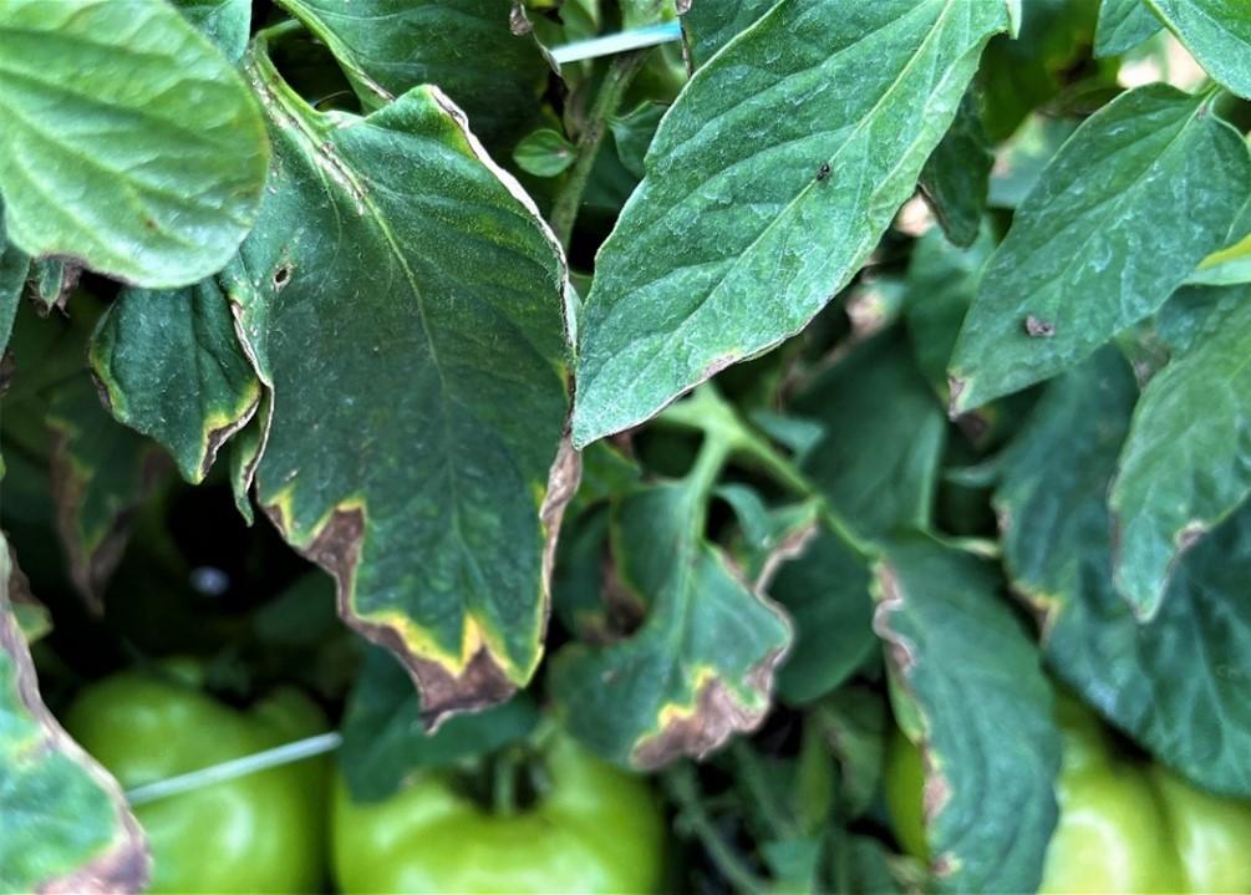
length (the leaf with yellow and brown edge near (408, 384)) (inches): 4.4
width of the leaf with yellow and brown edge near (408, 384) (inches): 2.0
the leaf with yellow and brown edge near (408, 384) to the green stem near (591, 141) straight line (inches): 1.9
the thin white wire near (237, 767) or the leaf with yellow and brown edge near (408, 384) in front: leaf with yellow and brown edge
